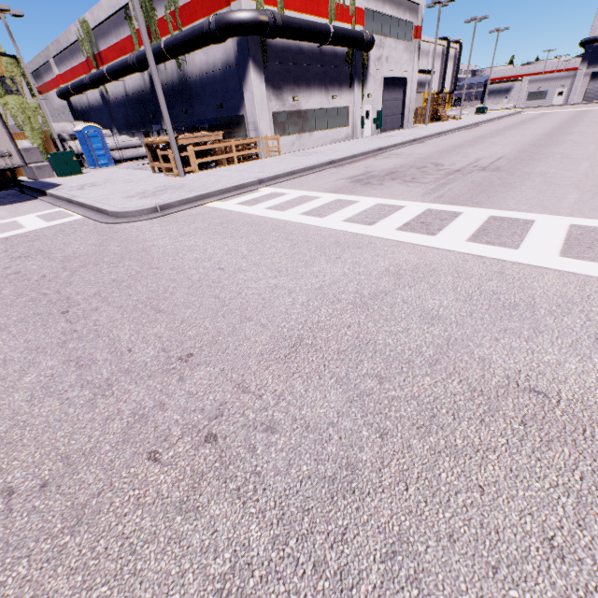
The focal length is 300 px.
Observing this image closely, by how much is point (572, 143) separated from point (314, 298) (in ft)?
61.6

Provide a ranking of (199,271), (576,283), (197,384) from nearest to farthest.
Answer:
(197,384), (576,283), (199,271)

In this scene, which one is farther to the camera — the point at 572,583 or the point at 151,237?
the point at 151,237

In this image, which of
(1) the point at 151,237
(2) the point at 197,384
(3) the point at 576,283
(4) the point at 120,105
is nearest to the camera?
(2) the point at 197,384

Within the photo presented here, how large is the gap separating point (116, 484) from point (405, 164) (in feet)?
49.0

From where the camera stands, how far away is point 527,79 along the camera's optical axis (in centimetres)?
5666

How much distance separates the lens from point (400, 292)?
14.0 ft

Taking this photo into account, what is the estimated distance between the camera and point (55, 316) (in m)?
4.52

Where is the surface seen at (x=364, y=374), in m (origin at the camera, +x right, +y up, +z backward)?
(0.66, -0.76, -3.02)

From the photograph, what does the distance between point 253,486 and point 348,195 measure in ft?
29.1

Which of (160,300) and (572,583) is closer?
(572,583)

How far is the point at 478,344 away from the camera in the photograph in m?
3.25

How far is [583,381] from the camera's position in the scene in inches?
107

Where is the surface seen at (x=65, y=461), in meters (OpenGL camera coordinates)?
(-1.93, -1.34, -2.47)

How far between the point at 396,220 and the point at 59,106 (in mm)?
52209

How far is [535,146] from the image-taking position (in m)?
15.1

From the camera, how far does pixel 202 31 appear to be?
649 inches

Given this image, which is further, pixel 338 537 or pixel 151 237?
pixel 151 237

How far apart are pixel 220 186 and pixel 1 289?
7.51 m

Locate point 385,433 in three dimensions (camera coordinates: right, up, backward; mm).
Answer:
(708, -1098, -2449)

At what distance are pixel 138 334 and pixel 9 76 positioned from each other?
3095cm

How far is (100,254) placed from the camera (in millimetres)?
6707

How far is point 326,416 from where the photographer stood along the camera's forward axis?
2633 millimetres
